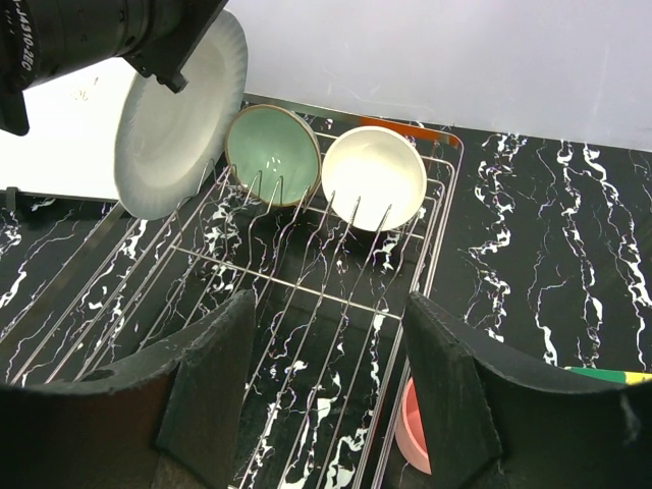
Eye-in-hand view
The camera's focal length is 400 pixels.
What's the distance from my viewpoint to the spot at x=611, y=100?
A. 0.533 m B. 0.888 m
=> A
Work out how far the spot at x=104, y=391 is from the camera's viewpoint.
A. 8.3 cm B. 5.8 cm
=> B
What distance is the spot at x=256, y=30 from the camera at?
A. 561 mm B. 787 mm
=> A
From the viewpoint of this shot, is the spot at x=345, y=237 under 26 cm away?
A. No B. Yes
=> A
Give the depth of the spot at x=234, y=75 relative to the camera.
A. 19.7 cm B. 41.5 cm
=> B
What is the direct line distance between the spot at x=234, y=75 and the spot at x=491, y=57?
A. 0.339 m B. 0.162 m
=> A
